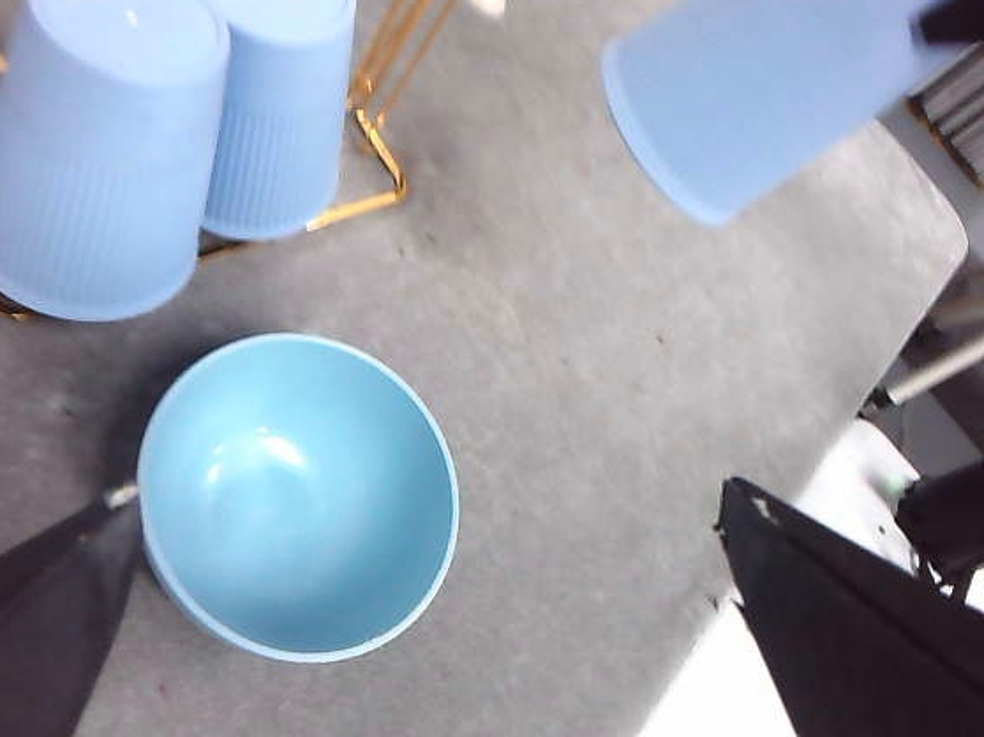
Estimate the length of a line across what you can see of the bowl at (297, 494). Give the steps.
True size ≈ 12.0 cm
Opposite edges: (298, 334), (298, 662)
Size in the image = 662 − 334 = 328 px
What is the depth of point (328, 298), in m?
0.405
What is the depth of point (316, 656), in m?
0.263
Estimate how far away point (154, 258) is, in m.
0.283
